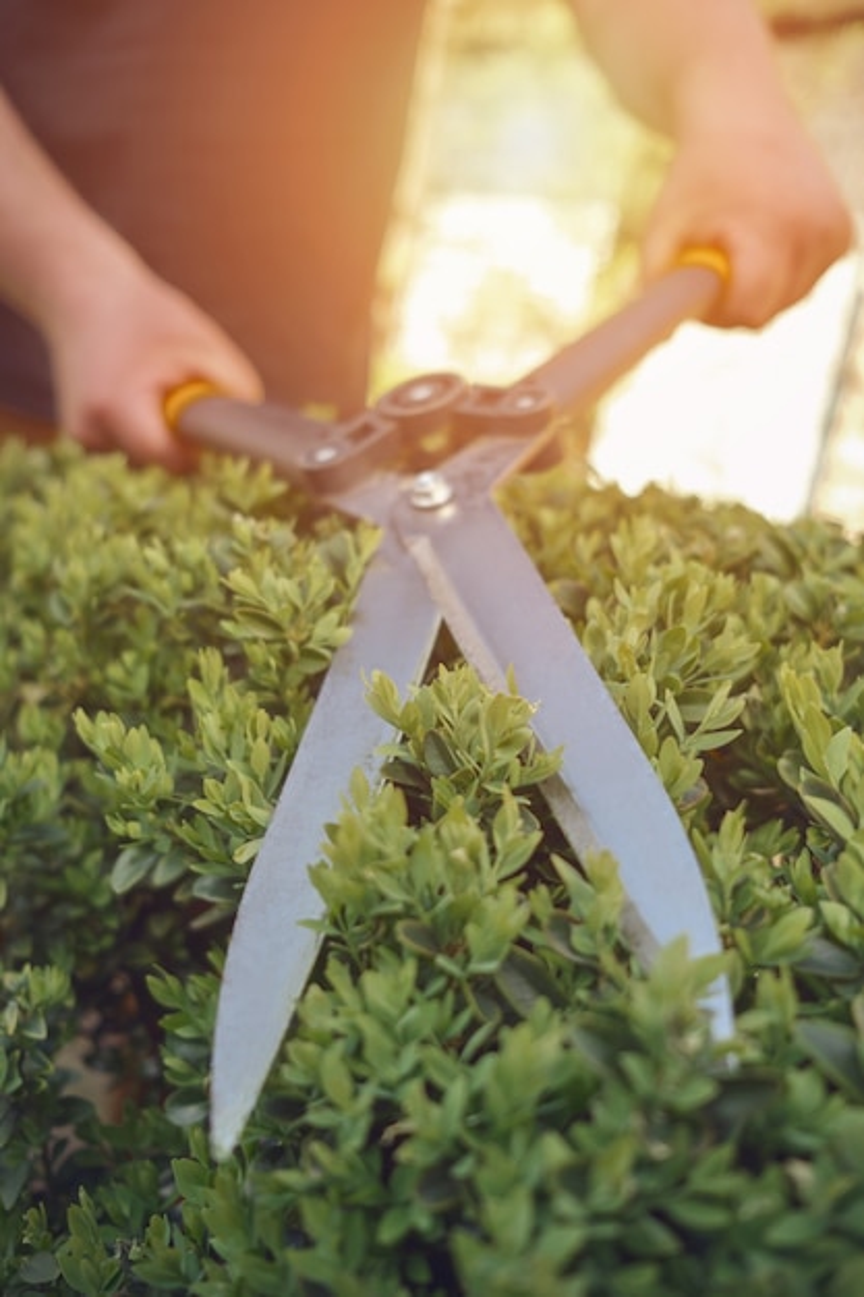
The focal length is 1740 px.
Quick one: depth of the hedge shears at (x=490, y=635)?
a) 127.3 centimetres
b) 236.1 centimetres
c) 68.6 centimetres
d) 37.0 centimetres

c

